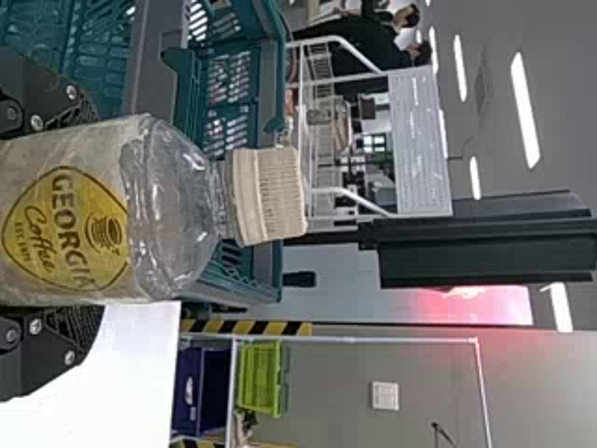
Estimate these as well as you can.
What's the minimum gripper opening that fits around the basket near (263, 364)?
Answer: About 0.21 metres.
What's the real length of the basket near (263, 364), longest dimension?
Answer: 0.31 metres, roughly.
